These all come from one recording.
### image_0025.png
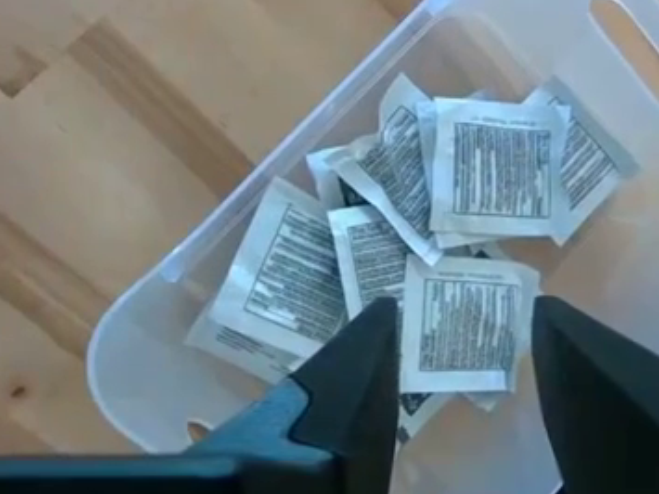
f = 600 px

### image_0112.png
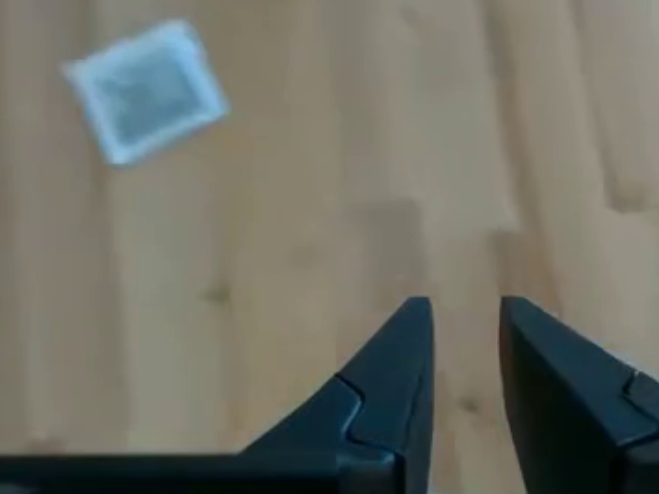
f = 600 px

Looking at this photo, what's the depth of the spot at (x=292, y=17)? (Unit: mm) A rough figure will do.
~288 mm
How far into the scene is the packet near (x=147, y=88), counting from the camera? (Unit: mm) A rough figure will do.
~290 mm
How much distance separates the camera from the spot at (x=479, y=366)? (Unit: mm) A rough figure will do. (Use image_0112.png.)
~260 mm
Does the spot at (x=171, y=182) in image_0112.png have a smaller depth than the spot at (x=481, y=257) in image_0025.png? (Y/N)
N
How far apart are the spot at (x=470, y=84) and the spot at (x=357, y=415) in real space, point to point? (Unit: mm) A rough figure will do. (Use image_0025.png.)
~209 mm
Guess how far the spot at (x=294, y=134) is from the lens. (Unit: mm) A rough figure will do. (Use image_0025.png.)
~244 mm
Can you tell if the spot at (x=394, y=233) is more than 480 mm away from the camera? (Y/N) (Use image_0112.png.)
N
